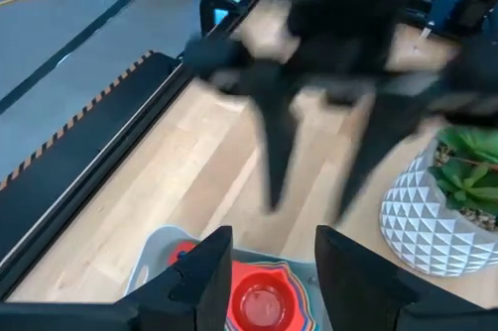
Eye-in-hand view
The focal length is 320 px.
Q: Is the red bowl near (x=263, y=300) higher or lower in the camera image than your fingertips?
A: lower
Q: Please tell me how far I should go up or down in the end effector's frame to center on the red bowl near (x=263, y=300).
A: 15.3 cm down
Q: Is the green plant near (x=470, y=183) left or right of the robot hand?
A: right
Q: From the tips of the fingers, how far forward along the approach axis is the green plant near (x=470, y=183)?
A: about 16.0 cm
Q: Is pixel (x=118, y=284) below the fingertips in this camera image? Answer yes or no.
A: yes
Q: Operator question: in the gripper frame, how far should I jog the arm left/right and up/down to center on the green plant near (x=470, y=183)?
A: 18.5 cm to the right, 3.9 cm down
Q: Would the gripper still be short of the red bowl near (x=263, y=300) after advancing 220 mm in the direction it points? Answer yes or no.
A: no
